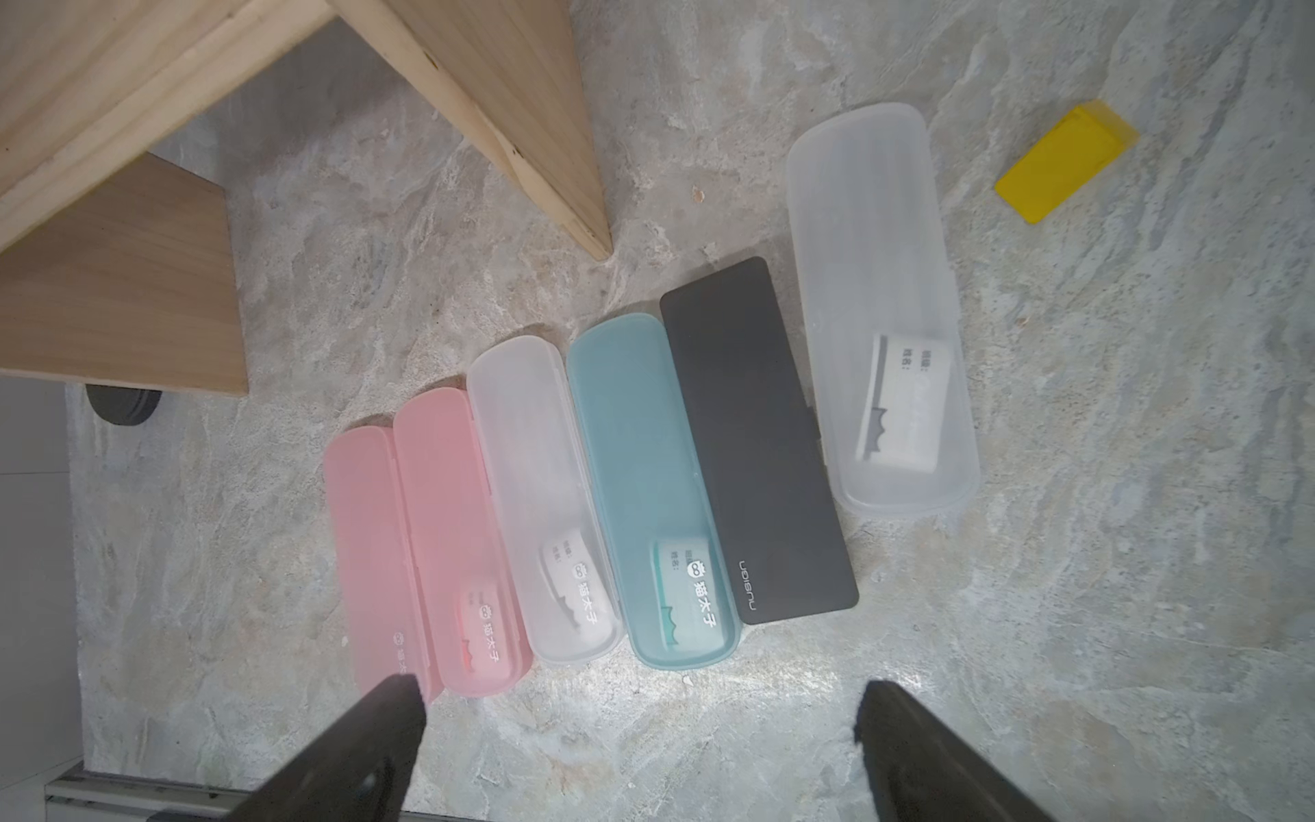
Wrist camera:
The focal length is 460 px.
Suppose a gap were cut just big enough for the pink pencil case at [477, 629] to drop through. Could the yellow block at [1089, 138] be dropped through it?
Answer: yes
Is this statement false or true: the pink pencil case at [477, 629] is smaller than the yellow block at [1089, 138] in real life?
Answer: false
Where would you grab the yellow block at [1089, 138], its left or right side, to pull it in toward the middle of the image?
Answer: left
